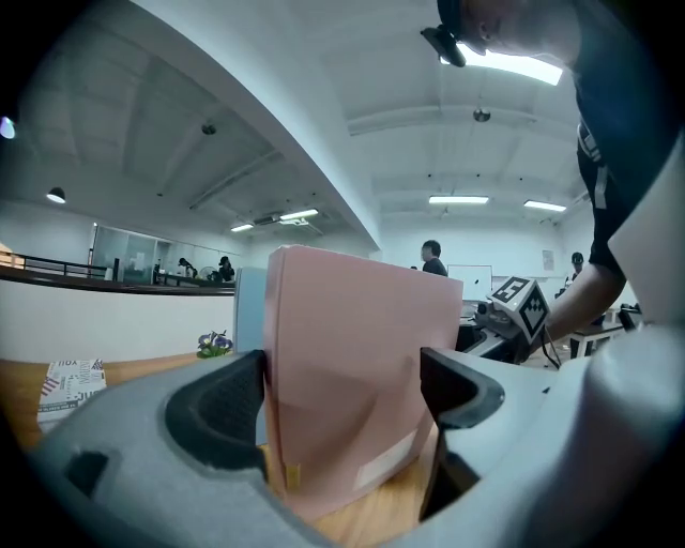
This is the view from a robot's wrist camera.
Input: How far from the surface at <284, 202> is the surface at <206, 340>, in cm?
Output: roughly 483 centimeters
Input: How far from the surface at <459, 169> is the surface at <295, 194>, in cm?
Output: roughly 387 centimeters
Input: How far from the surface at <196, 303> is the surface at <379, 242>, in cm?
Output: roughly 410 centimeters
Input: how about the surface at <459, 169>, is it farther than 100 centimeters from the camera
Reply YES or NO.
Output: YES
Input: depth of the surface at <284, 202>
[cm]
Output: roughly 441 centimeters
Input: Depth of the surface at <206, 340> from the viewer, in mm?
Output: roughly 333 millimeters
